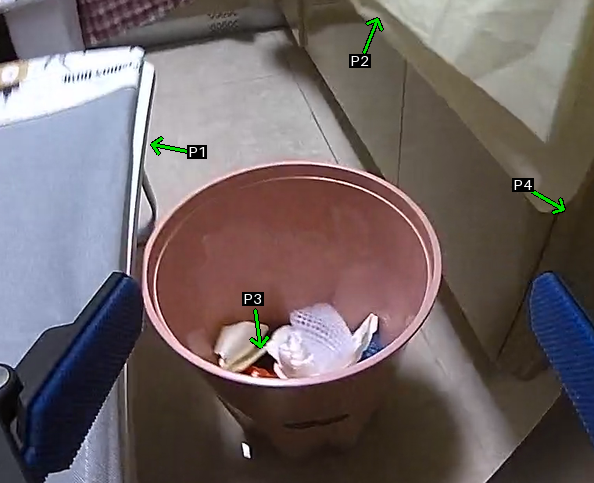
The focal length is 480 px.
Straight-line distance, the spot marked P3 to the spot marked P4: 37.0 cm.
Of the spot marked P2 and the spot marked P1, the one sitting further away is the spot marked P1.
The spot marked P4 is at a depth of 31.8 cm.
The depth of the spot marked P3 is 56.1 cm.
